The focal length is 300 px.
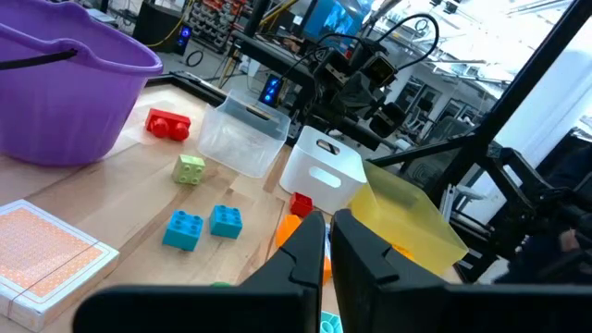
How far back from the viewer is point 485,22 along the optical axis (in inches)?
149.54

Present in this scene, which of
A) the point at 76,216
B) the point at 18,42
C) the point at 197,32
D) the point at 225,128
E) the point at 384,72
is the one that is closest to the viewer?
the point at 18,42

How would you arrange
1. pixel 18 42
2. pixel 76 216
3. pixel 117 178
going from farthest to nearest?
pixel 117 178 → pixel 76 216 → pixel 18 42

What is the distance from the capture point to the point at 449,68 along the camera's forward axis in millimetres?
4035

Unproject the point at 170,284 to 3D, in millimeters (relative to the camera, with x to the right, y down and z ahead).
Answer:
(-112, 101, 261)

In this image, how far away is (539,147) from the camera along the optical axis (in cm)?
321.2

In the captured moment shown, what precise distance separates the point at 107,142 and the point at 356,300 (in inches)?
13.83

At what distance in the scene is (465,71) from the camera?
12.958ft

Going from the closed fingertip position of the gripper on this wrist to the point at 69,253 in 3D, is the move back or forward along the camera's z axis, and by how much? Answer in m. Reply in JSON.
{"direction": "forward", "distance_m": 0.109}

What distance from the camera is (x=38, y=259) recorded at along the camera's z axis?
0.673ft

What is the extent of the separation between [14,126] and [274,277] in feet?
1.079

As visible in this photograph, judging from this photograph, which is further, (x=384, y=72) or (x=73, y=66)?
(x=384, y=72)

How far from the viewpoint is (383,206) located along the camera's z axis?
0.681 m

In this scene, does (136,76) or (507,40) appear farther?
(507,40)

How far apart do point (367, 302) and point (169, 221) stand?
0.308m

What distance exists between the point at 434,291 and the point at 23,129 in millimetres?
357

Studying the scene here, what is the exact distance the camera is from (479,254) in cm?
79.7

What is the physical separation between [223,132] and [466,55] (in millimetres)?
4498

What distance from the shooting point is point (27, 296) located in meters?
0.183

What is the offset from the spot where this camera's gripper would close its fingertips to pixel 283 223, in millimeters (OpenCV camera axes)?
(-30, 50, 277)

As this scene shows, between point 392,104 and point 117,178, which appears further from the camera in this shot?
point 392,104

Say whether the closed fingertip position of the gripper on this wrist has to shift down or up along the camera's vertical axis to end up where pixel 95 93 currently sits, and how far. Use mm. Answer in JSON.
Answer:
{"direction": "up", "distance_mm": 89}

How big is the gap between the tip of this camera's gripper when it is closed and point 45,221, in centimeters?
24.4

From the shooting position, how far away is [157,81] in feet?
2.227

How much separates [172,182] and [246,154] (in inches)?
5.36

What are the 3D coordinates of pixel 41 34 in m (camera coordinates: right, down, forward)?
(-0.284, -0.149, 0.328)

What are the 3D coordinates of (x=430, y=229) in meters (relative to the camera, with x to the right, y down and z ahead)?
(0.263, 0.120, 0.595)
